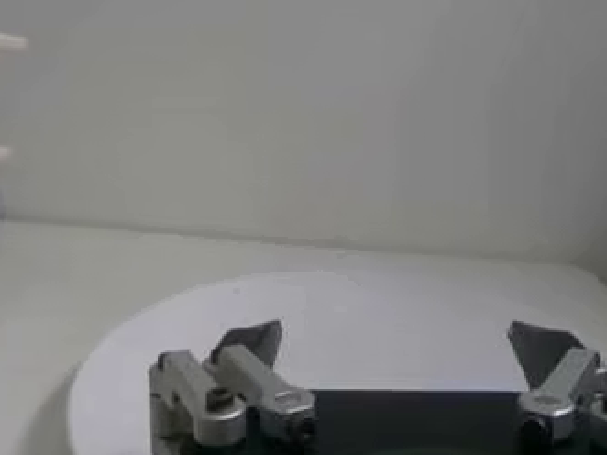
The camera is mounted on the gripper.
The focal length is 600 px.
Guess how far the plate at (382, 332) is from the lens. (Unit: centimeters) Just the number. 43.6
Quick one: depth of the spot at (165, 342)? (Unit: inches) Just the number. 14.5
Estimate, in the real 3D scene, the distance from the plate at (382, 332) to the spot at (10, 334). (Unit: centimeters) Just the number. 24.8
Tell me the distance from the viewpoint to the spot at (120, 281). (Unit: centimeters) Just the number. 51.8
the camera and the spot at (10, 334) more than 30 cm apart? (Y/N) Y.
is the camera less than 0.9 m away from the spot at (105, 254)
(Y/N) Y.
